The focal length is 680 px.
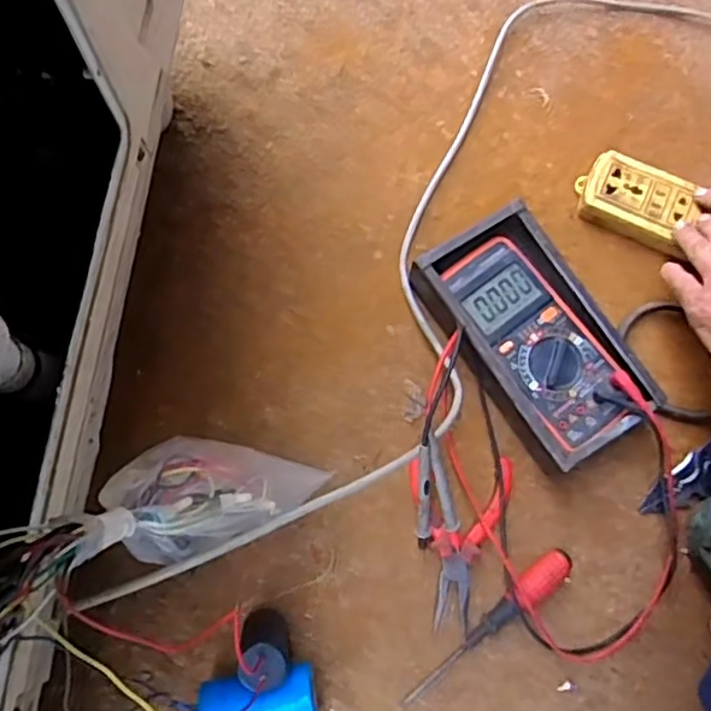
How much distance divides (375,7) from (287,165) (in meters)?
0.21

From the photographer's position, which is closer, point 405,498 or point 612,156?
point 405,498

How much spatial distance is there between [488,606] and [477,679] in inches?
2.17

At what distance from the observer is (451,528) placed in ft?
1.71

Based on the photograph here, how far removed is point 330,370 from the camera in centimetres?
59.7

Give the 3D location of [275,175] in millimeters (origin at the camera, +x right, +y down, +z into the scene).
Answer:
(-75, -169, 638)

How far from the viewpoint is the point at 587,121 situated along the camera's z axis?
0.67m

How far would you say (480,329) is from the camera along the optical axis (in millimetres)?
561

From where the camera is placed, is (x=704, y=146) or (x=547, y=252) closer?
(x=547, y=252)

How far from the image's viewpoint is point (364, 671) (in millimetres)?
537

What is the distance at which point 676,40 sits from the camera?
707 millimetres

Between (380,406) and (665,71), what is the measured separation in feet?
1.51

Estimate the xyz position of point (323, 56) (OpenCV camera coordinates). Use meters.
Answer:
(-0.032, -0.299, 0.679)

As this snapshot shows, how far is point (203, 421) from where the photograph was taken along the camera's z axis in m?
0.57

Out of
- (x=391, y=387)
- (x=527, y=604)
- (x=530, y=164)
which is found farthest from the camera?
(x=530, y=164)

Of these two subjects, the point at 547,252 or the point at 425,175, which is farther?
the point at 425,175

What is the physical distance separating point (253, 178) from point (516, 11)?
33.3 centimetres

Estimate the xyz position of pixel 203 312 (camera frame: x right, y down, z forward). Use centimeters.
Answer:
(-13.5, -3.8, 60.1)

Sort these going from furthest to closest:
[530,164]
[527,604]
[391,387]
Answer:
[530,164], [391,387], [527,604]

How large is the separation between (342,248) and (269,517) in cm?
27.6

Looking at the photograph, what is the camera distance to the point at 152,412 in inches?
22.35

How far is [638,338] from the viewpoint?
24.14 inches

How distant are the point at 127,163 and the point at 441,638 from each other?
43.0 centimetres
